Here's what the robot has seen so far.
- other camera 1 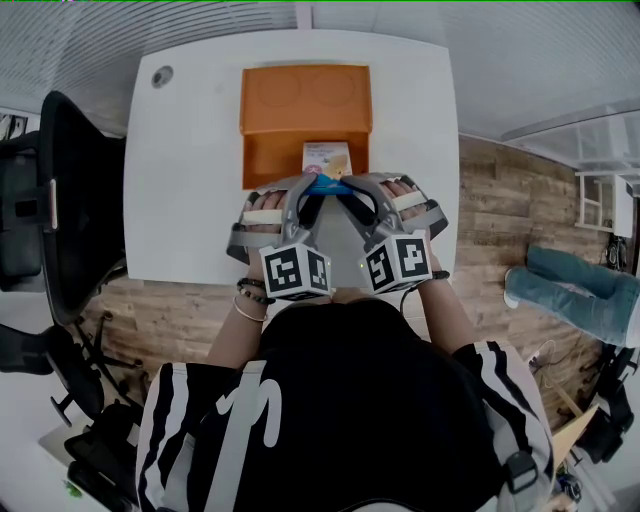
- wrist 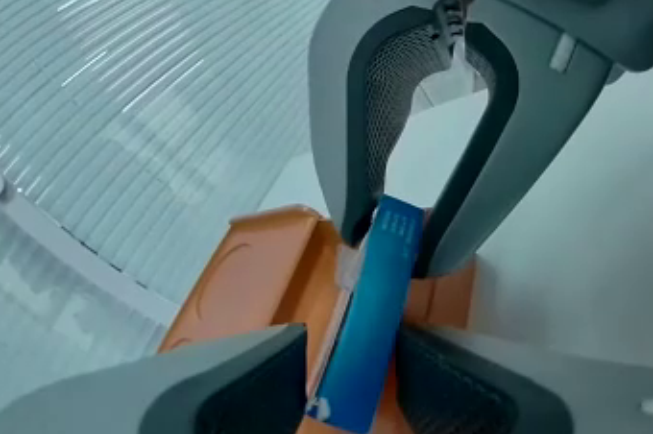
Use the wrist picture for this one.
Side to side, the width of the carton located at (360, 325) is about 1.5 cm.
